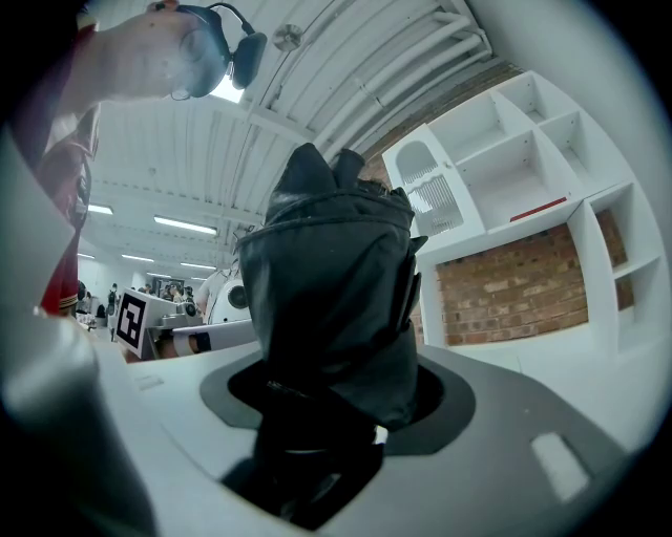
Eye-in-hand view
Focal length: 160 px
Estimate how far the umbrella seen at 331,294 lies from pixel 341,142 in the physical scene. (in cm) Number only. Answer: 172.2
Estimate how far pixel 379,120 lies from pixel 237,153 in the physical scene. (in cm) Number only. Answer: 175.6
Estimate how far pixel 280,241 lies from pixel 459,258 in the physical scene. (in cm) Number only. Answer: 95.6
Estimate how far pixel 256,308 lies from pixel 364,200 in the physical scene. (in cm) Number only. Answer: 7.2
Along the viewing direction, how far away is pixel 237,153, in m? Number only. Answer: 1.622
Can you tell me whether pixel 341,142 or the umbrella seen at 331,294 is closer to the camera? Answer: umbrella seen at 331,294
